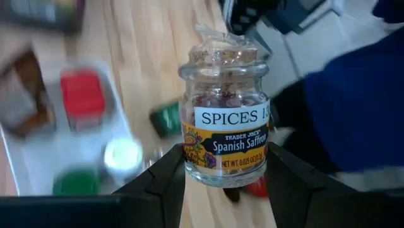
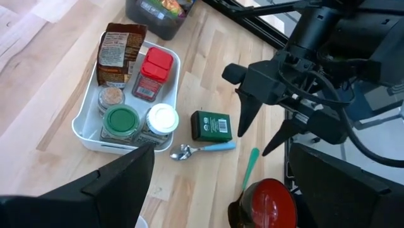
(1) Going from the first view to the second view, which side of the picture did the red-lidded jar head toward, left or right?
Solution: Right.
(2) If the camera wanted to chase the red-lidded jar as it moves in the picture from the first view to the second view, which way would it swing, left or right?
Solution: Right.
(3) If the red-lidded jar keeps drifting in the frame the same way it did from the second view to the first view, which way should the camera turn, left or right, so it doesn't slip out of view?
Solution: Left.
